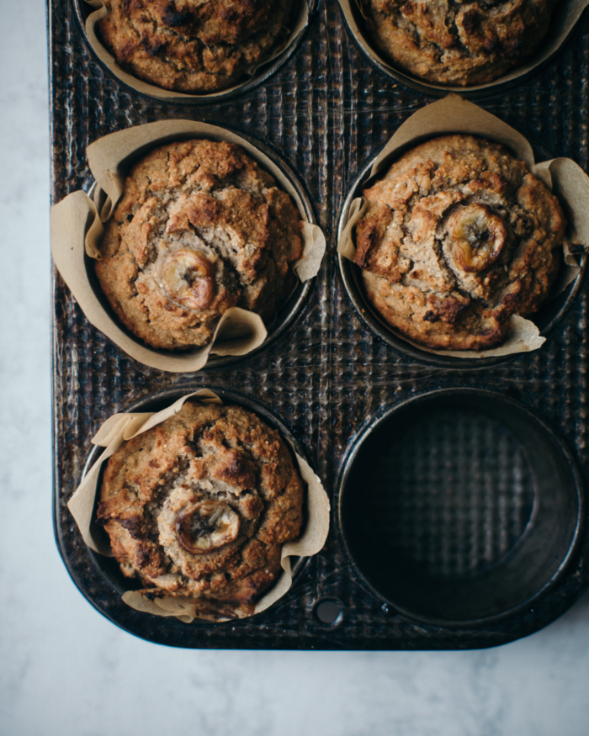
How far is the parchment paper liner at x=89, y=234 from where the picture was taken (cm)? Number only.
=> 15.9
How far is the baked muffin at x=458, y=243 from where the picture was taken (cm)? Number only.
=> 15.5
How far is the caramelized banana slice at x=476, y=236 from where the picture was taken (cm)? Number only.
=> 15.6
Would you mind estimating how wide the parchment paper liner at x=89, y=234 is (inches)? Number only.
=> 2.8
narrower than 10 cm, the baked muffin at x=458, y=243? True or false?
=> True.
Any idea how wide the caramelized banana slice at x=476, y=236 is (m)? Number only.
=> 0.019
